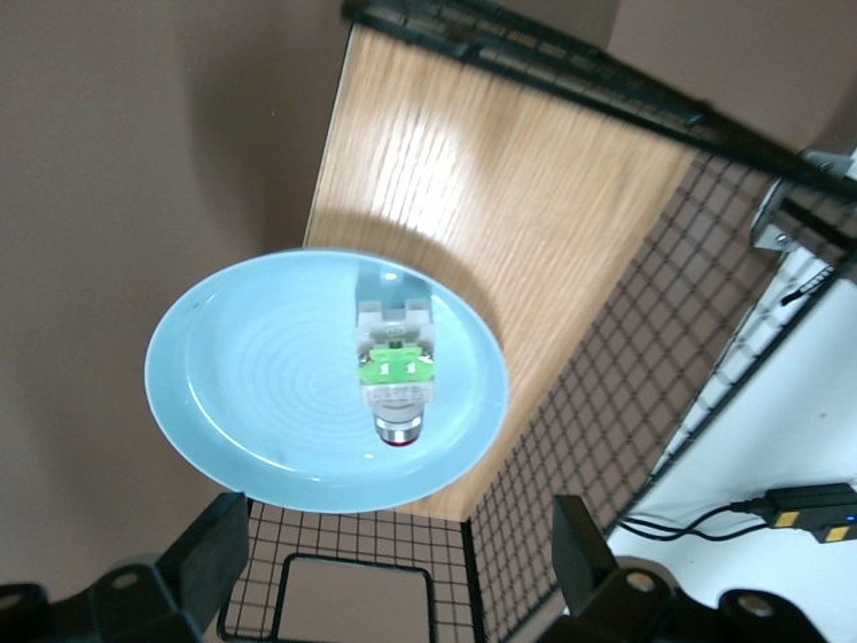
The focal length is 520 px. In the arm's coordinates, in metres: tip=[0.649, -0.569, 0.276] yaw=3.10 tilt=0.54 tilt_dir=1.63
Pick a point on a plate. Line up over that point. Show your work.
Plate: pixel (255, 382)
Where the gripper would land: (396, 348)
Error right in the picture ≈ -0.079 m
Error up in the picture ≈ -0.042 m
Picture right, in the arm's axes = (cos(yaw), sin(yaw)) = (cos(3.10), sin(3.10)) = (-0.999, 0.042)
Picture up, in the arm's axes = (-sin(yaw), cos(yaw)) = (-0.042, -0.999)
Move = error right * picture right + error up * picture up = -0.079 * (-0.999, 0.042) + (-0.042) * (-0.042, -0.999) = (0.081, 0.039) m
New position = tip + move = (0.649, -0.569) + (0.081, 0.039) = (0.730, -0.530) m
Distance to move = sqrt(0.081^2 + 0.039^2) = 0.090 m
Lined up already (within 0.02 m)? 0.090 >= 0.02, so no
